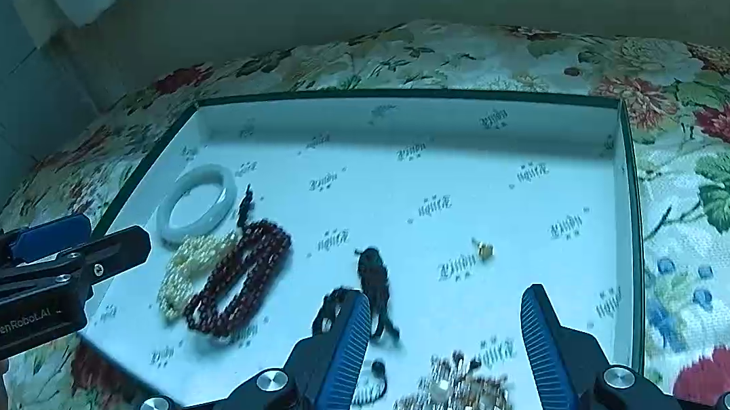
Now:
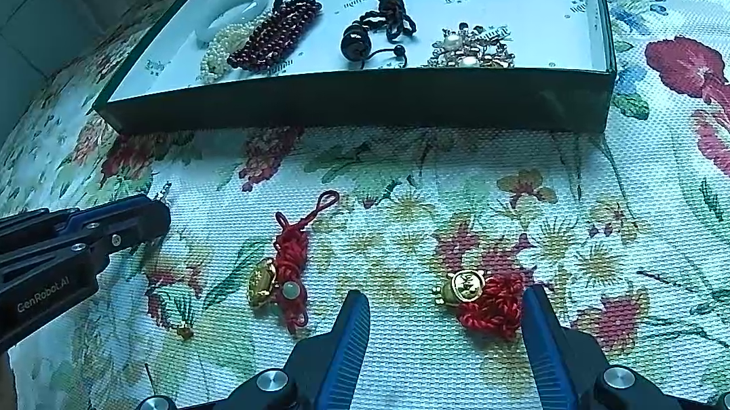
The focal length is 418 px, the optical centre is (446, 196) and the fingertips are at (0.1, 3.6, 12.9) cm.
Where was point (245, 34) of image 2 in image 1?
[205, 264]
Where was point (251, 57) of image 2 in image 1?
[208, 315]
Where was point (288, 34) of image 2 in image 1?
[252, 283]
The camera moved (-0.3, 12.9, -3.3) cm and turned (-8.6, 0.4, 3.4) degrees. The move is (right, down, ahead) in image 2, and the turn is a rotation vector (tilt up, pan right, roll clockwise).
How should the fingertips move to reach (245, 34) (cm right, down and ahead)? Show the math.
In image 1: (205, 264)
Lens distortion: too large to triangulate
Estimated depth ≈ 25.6 cm
Right of the camera ≈ -14.3 cm
Down from the camera ≈ -11.6 cm
Offset = (right, down, depth) − fingertips = (-14.3, -11.6, 25.6) − (0.1, 3.6, 12.9) = (-14.4, -15.2, 12.7) cm
Would closing now pinch that exact spot? no
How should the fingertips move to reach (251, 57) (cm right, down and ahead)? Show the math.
In image 1: (208, 315)
Lens distortion: too large to triangulate
Estimated depth ≈ 23.4 cm
Right of the camera ≈ -12.4 cm
Down from the camera ≈ -8.9 cm
Offset = (right, down, depth) − fingertips = (-12.4, -8.9, 23.4) − (0.1, 3.6, 12.9) = (-12.5, -12.5, 10.5) cm
Would closing now pinch that exact spot? no
